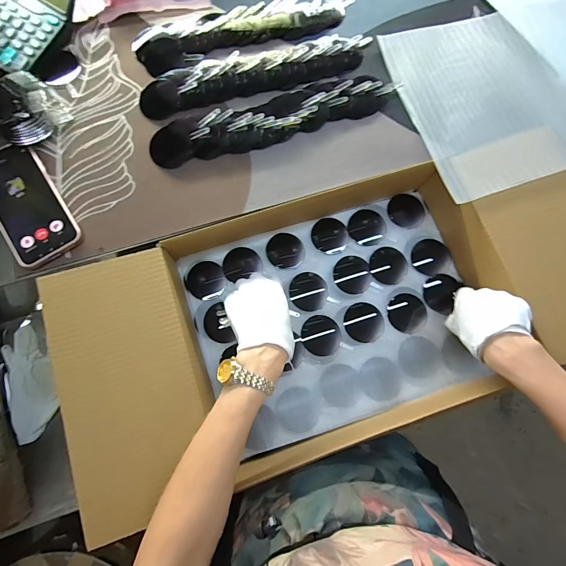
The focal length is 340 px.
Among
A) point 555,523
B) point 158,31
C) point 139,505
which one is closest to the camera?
point 139,505

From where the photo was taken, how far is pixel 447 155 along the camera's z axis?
1.566 feet

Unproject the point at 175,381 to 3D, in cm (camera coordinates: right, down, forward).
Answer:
(-12.5, 11.3, 38.2)

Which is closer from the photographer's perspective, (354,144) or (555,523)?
(354,144)

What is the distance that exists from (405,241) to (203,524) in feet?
1.469

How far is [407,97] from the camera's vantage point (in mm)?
498

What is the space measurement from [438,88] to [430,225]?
0.650ft

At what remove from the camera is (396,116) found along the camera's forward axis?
19.29 inches

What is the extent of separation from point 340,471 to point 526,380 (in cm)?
22.7

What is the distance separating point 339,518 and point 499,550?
1.189 metres

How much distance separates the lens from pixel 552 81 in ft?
1.733

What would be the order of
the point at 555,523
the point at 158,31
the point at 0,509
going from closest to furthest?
the point at 0,509 < the point at 158,31 < the point at 555,523

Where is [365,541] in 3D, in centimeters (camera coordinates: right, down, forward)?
(5.7, 18.3, 24.4)

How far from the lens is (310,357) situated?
0.486 metres

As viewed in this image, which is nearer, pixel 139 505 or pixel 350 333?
pixel 139 505

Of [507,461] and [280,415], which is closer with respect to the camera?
[280,415]

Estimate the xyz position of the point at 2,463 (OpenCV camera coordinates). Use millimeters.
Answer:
(-358, 230, 409)

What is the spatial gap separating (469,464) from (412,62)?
1.257 metres

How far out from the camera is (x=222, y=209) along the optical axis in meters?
0.438

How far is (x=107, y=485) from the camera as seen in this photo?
35.0 centimetres

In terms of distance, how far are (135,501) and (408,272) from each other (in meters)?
0.463

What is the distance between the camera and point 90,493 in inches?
13.52

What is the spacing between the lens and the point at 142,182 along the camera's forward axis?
432 mm
